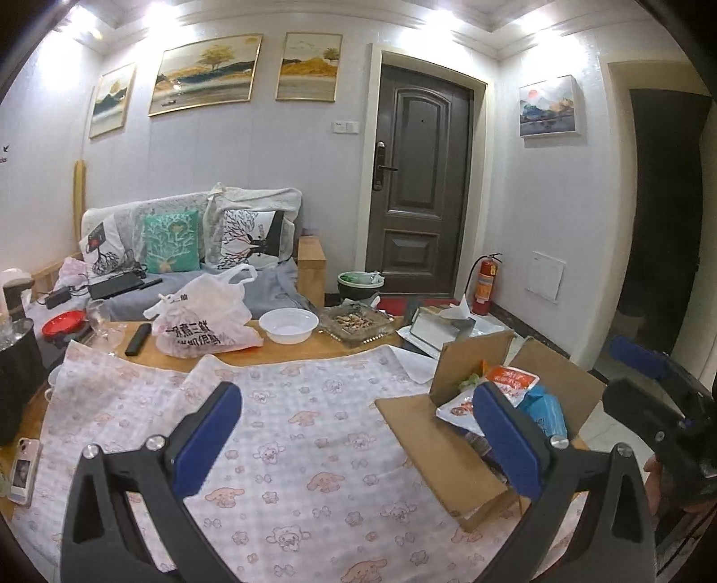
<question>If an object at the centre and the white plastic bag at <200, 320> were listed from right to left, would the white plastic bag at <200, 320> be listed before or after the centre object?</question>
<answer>After</answer>
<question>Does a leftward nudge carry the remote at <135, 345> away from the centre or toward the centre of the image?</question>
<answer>Away from the centre</answer>
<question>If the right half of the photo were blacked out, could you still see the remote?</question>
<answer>Yes</answer>
